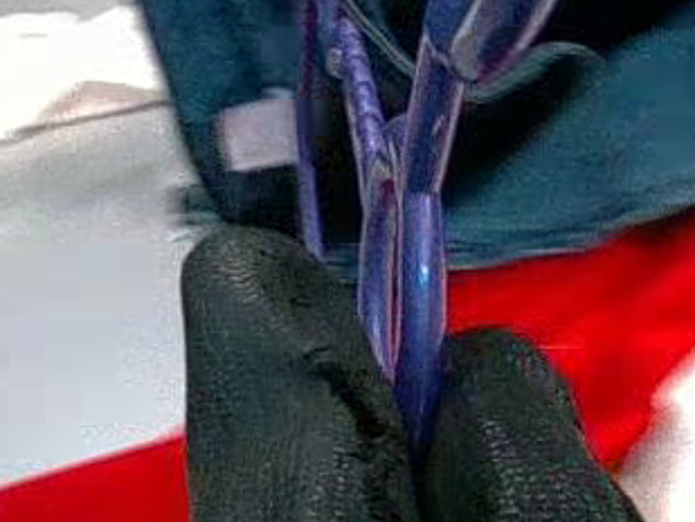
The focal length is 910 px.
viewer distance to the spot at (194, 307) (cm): 8
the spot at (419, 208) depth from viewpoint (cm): 9
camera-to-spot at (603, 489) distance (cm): 7
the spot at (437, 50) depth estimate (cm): 7
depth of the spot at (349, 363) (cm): 7
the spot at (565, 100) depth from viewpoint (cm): 30
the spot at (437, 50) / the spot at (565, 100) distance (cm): 24
